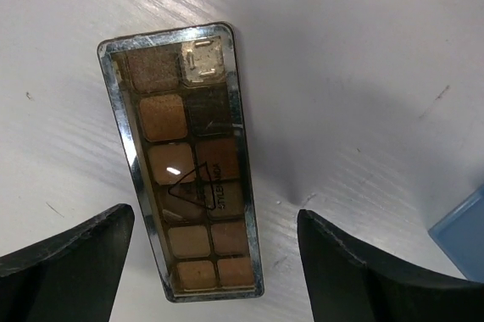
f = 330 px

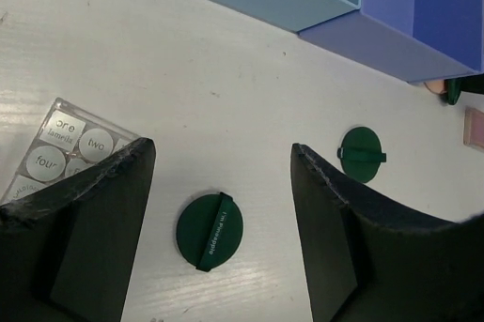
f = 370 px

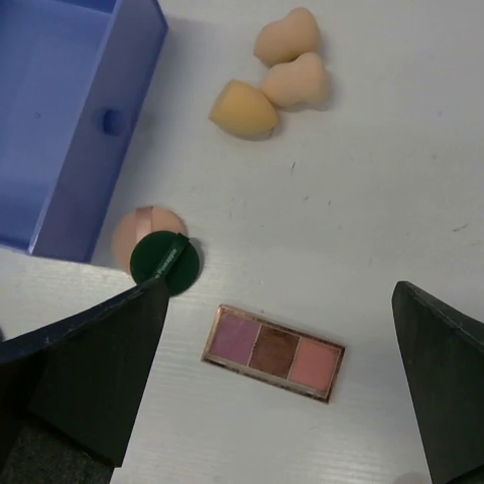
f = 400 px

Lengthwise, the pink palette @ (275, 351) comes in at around 10 centimeters.
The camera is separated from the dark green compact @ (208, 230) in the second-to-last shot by 26 centimeters.
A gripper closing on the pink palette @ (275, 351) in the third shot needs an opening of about 4 centimeters.
